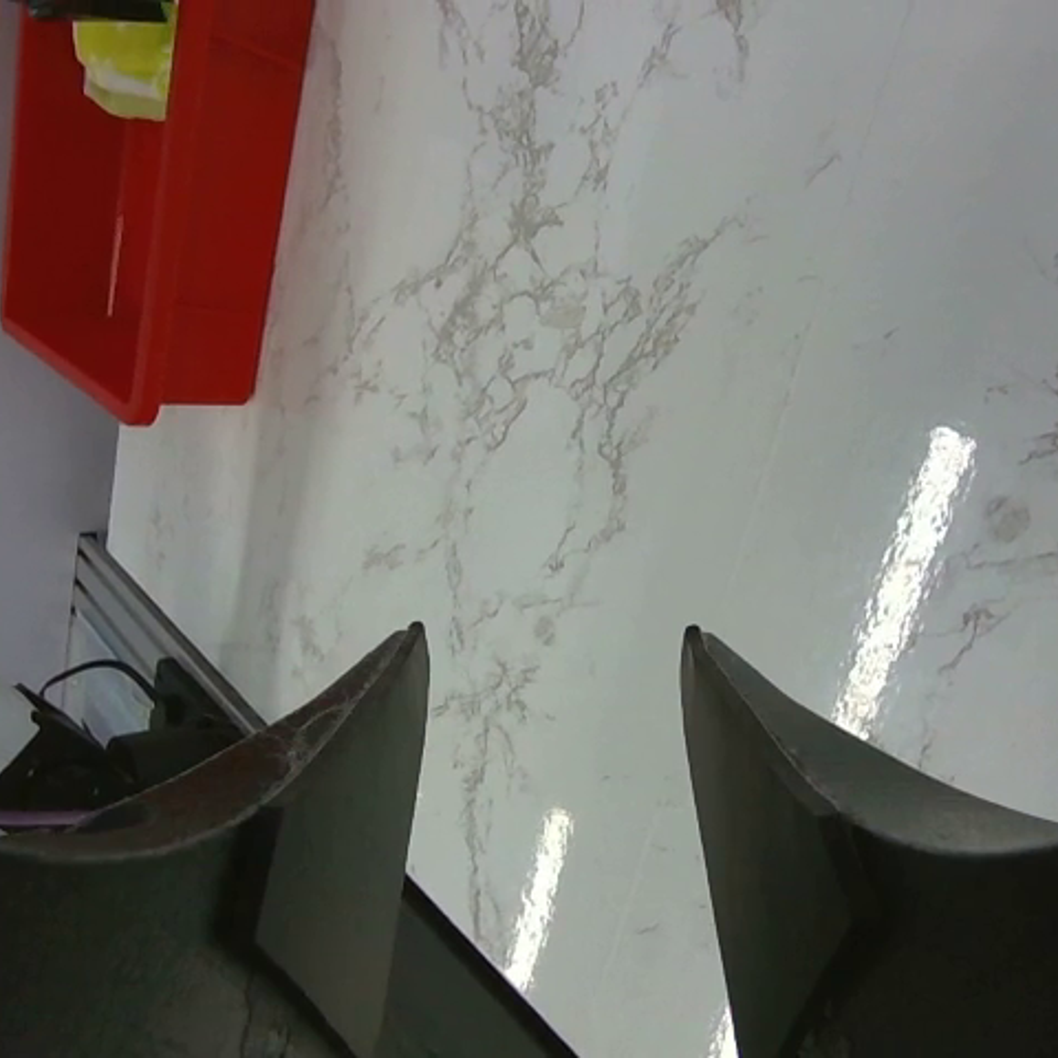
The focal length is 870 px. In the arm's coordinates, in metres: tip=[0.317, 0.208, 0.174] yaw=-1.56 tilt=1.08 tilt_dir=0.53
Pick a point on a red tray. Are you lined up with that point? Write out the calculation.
Red tray: at (166, 298)
Going straight down, the gripper lands at: (909, 599)
Error right in the image ≈ -0.380 m
Error up in the image ≈ 0.154 m
Image right, in the arm's axes = (cos(yaw), sin(yaw)) = (cos(-1.56), sin(-1.56)) = (0.011, -1.000)
Image up, in the arm's axes = (-sin(yaw), cos(yaw)) = (1.000, 0.011)
Move = error right × image right + error up × image up = -0.380 × (0.011, -1.000) + 0.154 × (1.000, 0.011) = (0.150, 0.382) m
Target = tip + move = (0.317, 0.208) + (0.150, 0.382) = (0.467, 0.590) m
Length of the move = √(0.150² + 0.382²) = 0.410 m
Lined up (within 0.02 m)? 0.410 ≥ 0.02, so no
